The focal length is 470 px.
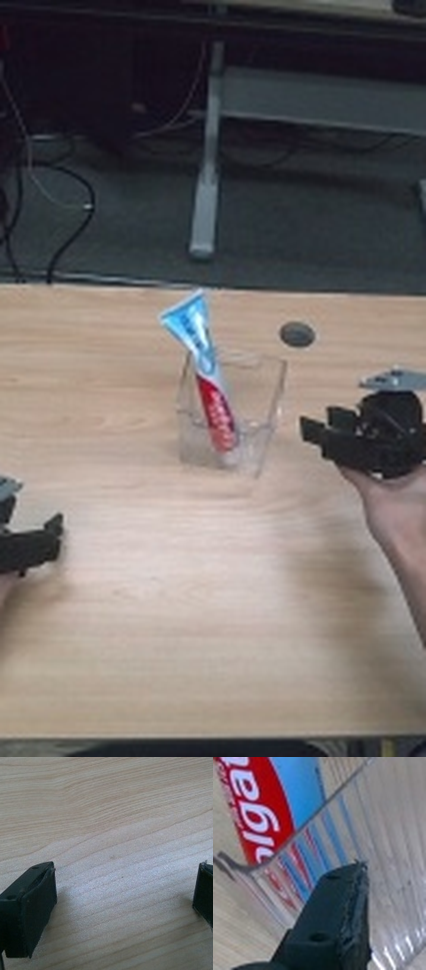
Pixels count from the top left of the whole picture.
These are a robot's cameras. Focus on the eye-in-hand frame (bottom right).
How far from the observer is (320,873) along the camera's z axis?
0.430ft

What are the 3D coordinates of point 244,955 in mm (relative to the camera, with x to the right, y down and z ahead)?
(-35, 45, 237)

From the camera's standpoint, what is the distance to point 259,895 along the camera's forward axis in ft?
0.424

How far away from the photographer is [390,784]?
130mm

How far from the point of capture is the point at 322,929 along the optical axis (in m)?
0.079

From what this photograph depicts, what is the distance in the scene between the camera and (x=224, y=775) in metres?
0.183

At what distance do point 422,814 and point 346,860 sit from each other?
0.033 m

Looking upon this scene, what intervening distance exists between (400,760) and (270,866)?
0.046 metres

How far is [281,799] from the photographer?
0.182 m

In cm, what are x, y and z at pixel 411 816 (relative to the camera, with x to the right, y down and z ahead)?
(2.9, -1.5, 14.6)

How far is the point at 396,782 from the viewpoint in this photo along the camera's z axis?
0.433 ft

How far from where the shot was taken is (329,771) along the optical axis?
247mm

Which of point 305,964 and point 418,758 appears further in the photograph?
point 418,758

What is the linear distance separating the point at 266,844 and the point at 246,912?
0.077 metres

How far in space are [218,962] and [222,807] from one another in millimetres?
74
